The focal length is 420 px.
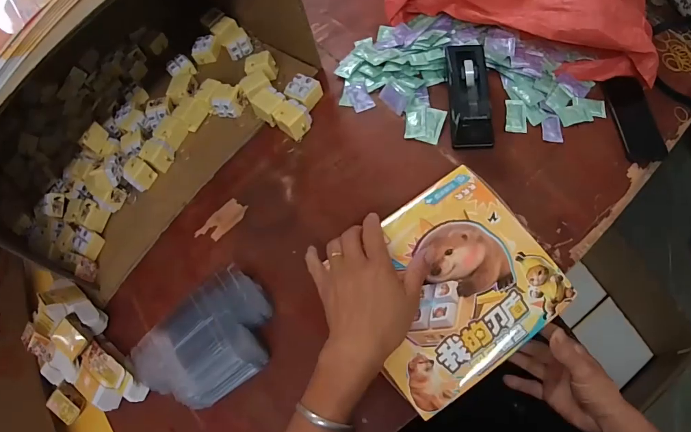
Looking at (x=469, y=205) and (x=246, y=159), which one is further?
(x=246, y=159)

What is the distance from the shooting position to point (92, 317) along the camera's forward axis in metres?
0.52

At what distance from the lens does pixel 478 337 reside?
1.252 feet

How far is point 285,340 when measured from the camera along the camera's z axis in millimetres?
504

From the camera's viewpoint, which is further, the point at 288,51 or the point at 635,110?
the point at 288,51

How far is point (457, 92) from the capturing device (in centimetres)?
54.6

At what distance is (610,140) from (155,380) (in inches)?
28.48

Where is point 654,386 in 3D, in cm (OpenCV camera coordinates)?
(58.2, 32.8, 59.1)

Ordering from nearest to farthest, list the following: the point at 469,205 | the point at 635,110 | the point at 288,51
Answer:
1. the point at 469,205
2. the point at 635,110
3. the point at 288,51

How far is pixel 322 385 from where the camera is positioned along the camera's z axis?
35.8cm

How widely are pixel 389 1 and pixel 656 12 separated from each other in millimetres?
556

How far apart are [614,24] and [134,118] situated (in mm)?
790

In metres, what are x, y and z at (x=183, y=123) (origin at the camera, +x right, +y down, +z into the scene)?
(-0.267, -0.150, 0.641)

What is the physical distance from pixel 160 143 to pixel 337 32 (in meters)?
0.37

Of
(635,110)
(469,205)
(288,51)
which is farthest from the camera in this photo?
(288,51)

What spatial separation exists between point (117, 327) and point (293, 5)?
55.1cm

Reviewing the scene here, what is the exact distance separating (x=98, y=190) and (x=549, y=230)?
67.4 cm

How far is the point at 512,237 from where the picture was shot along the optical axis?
0.41 m

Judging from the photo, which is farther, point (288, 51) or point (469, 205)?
point (288, 51)

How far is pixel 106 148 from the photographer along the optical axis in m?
0.65

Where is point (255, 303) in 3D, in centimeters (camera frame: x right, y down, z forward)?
(-11.1, 10.6, 49.9)

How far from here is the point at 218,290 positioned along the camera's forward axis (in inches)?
19.61

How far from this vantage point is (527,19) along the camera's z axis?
1.772 feet
